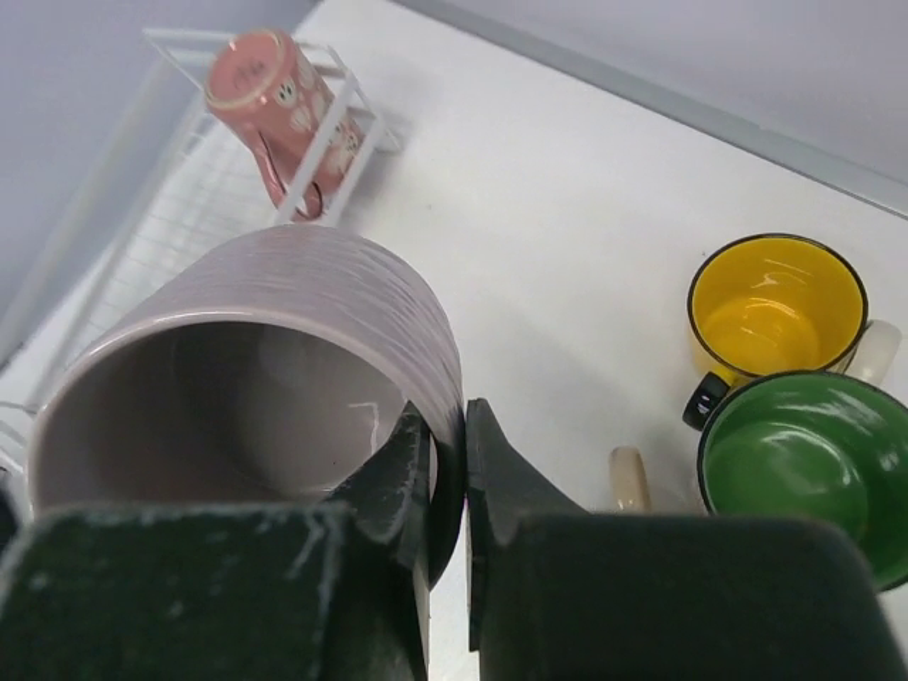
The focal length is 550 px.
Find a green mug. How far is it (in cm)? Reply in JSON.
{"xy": [802, 443], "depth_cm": 34.0}
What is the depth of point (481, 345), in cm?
45.6
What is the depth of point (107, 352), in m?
0.11
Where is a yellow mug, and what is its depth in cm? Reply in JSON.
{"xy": [776, 304], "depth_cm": 36.9}
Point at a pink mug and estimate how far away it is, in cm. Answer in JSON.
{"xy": [266, 92], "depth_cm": 41.2}
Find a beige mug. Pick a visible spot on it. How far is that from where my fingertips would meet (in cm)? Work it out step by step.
Where the fingertips would meet: pixel (450, 409), depth: about 14.9 cm
Beige mug: pixel (263, 375), depth: about 19.0 cm
Ahead = object depth - fingertip depth = 19.0 - 14.9 = 4.1 cm
Right of the fingertips: about -6.5 cm
Down from the fingertips: about -0.7 cm
Distance = sqrt(ahead^2 + right^2 + down^2) = sqrt(4.1^2 + (-6.5)^2 + (-0.7)^2) = 7.7 cm
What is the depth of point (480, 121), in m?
0.54
